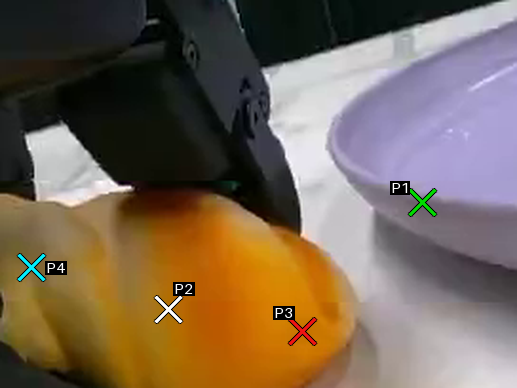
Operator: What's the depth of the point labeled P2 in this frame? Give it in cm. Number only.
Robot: 13.9
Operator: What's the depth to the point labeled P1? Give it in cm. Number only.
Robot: 18.0
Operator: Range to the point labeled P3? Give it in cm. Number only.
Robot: 15.4
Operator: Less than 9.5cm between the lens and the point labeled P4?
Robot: No.
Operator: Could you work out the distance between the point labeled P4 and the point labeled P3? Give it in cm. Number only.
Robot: 5.7
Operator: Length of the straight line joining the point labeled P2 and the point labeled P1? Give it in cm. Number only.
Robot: 7.0
